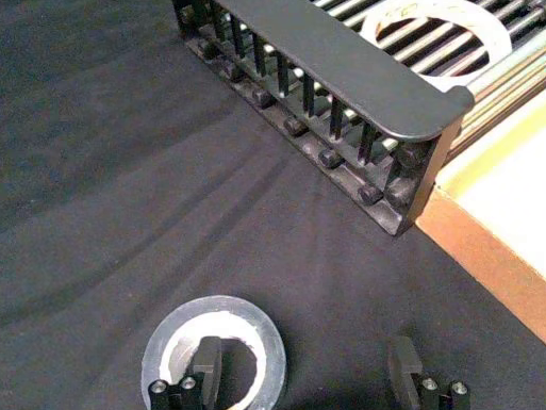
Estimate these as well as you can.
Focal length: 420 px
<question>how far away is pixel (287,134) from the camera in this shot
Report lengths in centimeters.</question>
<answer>25.5 cm.</answer>
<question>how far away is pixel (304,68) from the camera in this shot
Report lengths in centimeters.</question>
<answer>17.1 cm.</answer>
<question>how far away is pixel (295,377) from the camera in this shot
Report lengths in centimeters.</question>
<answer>18.3 cm.</answer>
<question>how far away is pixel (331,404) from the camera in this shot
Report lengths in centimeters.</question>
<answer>17.6 cm.</answer>
